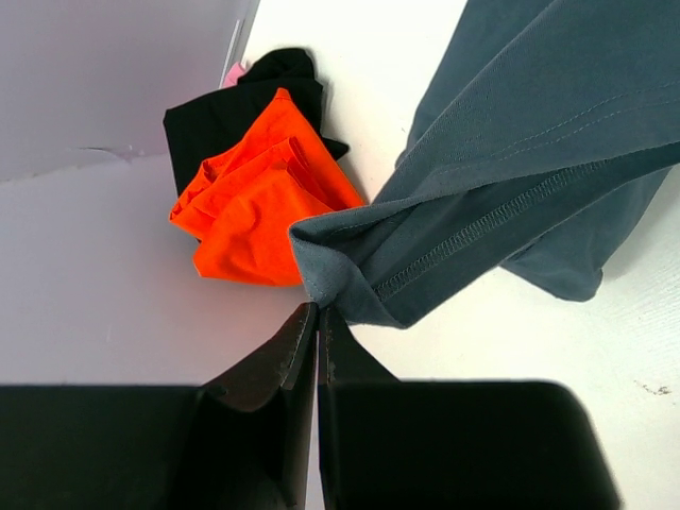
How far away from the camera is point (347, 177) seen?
485 millimetres

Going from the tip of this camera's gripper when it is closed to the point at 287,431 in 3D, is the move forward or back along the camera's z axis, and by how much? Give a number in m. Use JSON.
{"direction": "back", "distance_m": 0.091}

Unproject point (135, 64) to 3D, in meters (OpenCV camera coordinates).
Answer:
(-0.241, -0.237, 0.493)

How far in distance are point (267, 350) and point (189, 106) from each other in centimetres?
46.3

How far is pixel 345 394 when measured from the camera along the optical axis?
1.33 inches

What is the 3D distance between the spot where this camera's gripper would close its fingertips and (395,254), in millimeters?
43

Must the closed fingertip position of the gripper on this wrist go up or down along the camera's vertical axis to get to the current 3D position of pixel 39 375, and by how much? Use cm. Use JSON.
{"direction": "down", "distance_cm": 9.9}

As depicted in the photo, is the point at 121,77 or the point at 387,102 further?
the point at 121,77

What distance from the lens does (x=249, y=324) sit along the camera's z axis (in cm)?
55.3

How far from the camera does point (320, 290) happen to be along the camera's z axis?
0.148m

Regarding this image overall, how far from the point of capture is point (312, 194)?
0.455m

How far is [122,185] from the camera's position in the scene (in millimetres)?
578

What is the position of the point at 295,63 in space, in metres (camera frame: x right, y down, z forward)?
(-0.045, -0.224, 0.466)

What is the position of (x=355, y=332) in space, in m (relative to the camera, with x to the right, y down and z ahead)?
(0.027, 0.097, 0.576)

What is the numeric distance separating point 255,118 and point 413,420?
477mm

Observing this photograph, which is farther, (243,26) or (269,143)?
(243,26)

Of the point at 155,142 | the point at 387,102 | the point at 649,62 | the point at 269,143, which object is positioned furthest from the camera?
the point at 155,142

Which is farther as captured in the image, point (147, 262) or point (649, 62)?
point (147, 262)

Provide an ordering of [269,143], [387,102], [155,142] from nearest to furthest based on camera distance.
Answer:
[387,102] < [269,143] < [155,142]

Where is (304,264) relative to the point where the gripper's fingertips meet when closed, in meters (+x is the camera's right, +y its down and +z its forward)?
(-0.006, -0.016, 0.000)

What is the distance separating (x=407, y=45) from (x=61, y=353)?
1.533 feet

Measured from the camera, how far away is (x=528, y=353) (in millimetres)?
399

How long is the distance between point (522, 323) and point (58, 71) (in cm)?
54.3

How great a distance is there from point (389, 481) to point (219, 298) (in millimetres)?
549

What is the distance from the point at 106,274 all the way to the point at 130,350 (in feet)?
0.333

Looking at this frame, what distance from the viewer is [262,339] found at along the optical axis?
21.70 inches

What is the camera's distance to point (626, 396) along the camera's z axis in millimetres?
347
